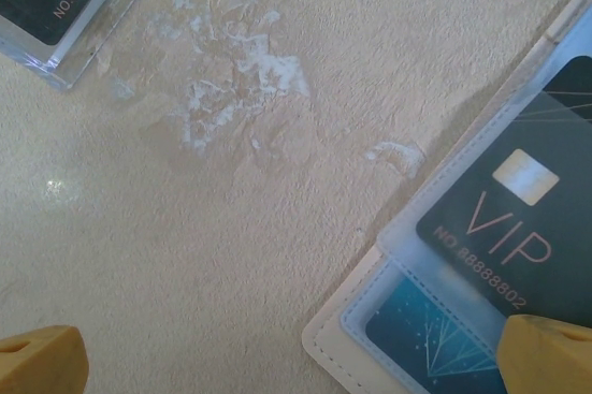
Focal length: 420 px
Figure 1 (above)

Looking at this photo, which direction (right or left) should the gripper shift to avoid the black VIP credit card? left
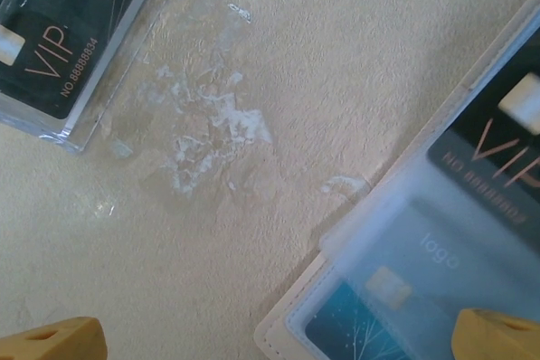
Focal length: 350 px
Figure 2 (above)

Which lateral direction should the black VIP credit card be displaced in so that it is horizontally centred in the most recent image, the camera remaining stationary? right
